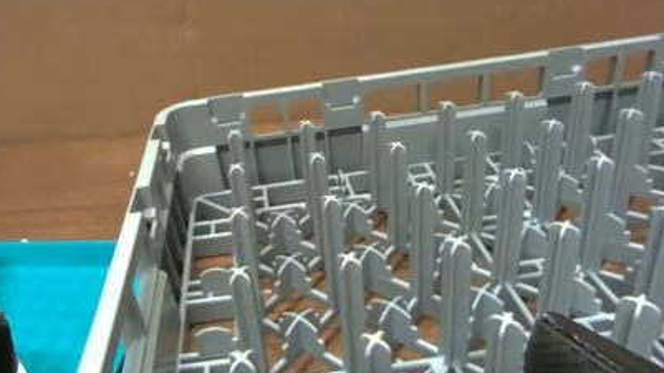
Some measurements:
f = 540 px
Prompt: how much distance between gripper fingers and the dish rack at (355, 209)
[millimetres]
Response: 303 mm

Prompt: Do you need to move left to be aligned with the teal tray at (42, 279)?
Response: Yes

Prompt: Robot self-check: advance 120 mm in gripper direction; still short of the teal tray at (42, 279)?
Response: Yes

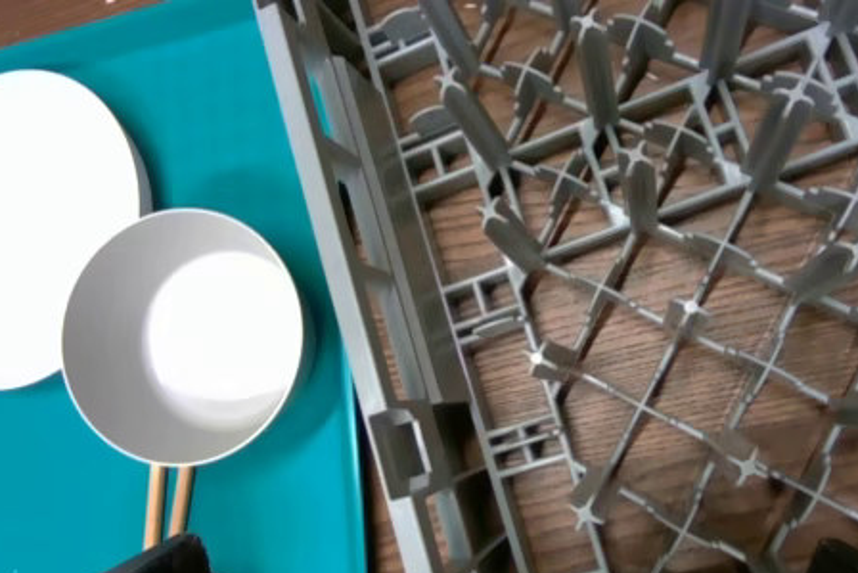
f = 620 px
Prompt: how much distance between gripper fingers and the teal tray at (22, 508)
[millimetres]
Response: 399 mm

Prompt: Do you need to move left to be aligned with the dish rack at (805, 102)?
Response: No

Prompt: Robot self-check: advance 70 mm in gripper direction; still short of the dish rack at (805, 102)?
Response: Yes

